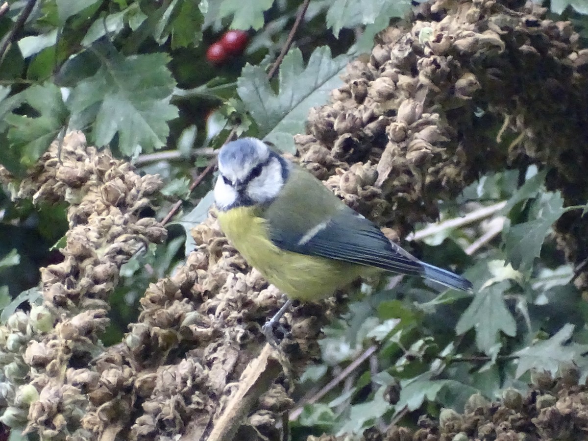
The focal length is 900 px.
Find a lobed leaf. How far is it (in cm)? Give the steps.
Position in the image: (126, 102)
Edges: (71, 123), (174, 84)
Span in the image = √((174 - 71)² + (123 - 84)²) = 110 px
Real span ≈ 4.1 cm
Depth = focal length × real span / span in the image = 900 × 4.1 / 110 = 33.5 cm
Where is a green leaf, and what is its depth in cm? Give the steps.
Position in the image: (290, 93)
Edges: (256, 121), (345, 55)
Span in the image = √((345 - 256)² + (121 - 55)²) = 111 px
Real span ≈ 4.5 cm
Depth = focal length × real span / span in the image = 900 × 4.5 / 111 = 36.5 cm
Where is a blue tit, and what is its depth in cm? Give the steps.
Position in the image: (302, 227)
Edges: (217, 180), (470, 289)
Span in the image = √((470 - 217)² + (289 - 180)²) = 275 px
Real span ≈ 11.1 cm
Depth = focal length × real span / span in the image = 900 × 11.1 / 275 = 36.3 cm
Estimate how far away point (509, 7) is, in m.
0.334
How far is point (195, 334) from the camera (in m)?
0.285
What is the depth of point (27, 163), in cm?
32.4
